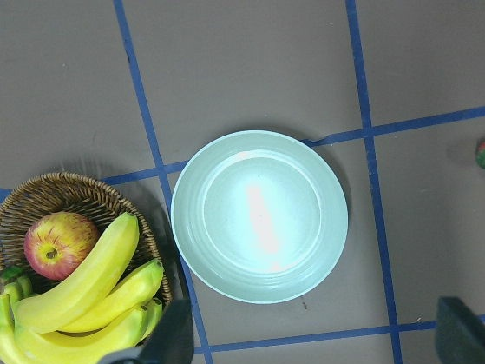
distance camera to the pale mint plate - 18.1 in.
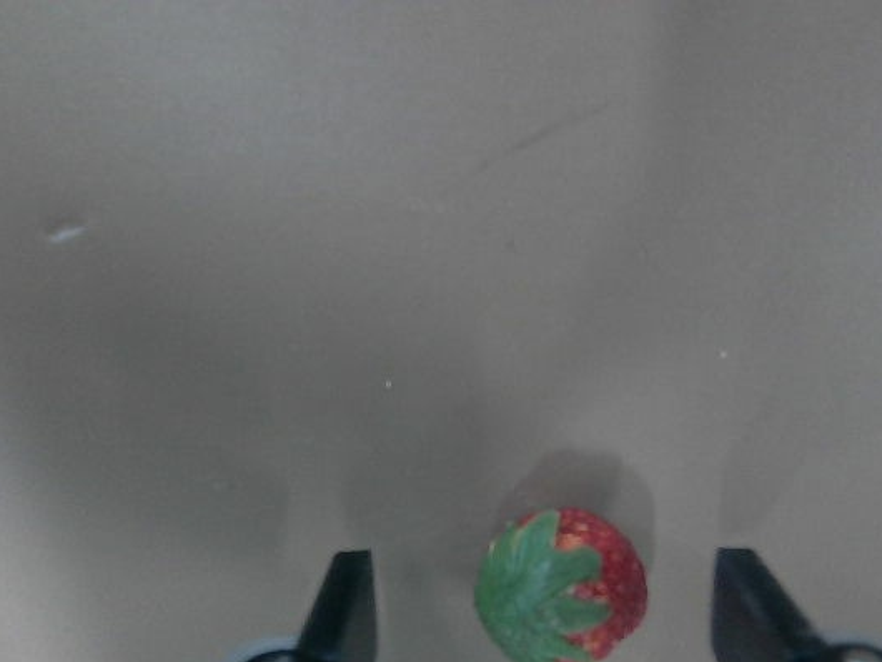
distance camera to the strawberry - 5.5 in.
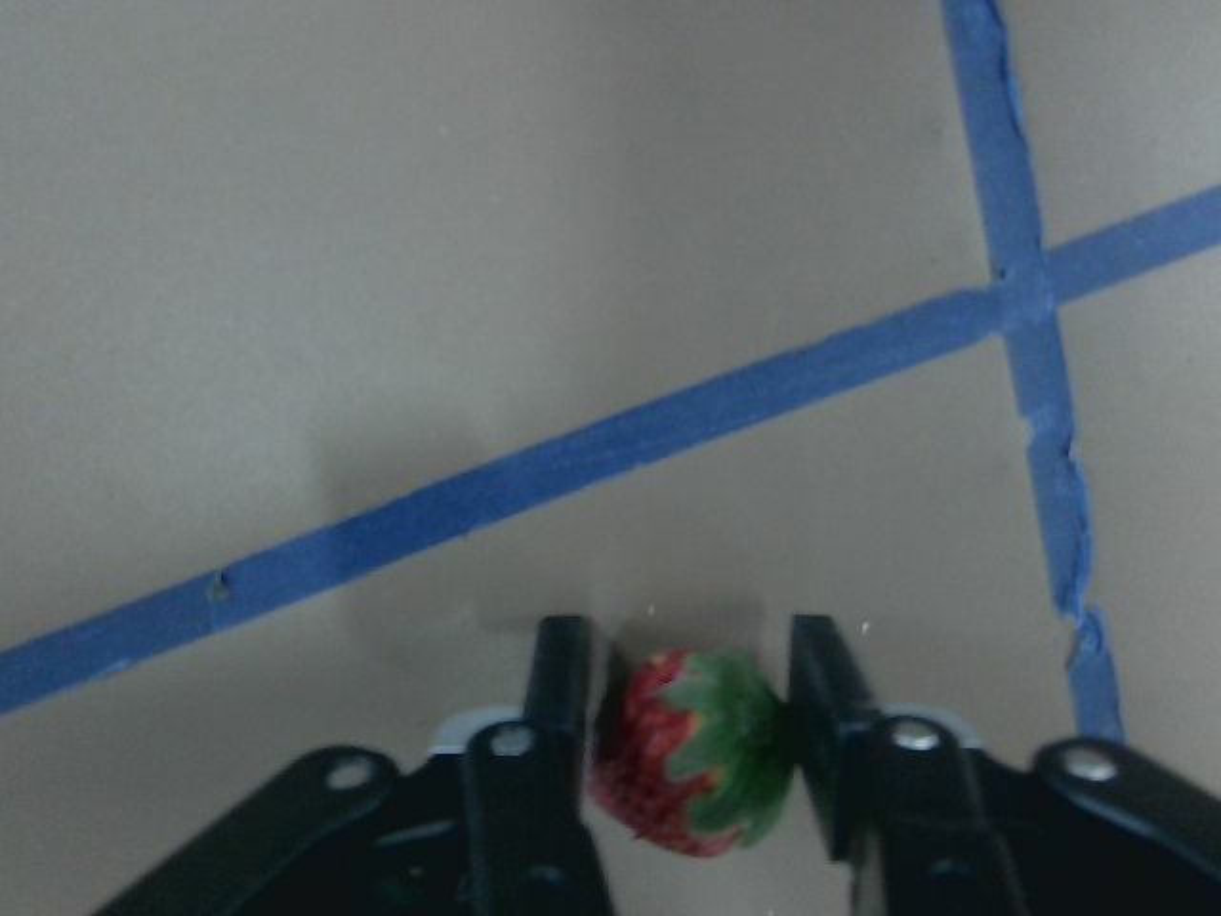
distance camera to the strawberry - 5.3 in.
